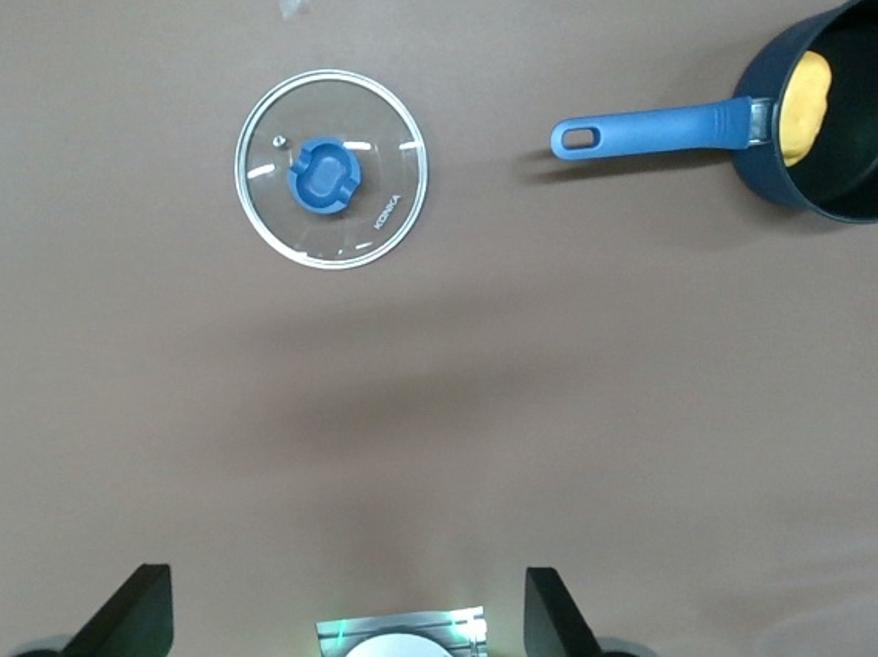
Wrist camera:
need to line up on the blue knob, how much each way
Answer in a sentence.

44 millimeters left and 179 millimeters up should do it.

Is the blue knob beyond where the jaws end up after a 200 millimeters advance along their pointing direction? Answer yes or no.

Yes.

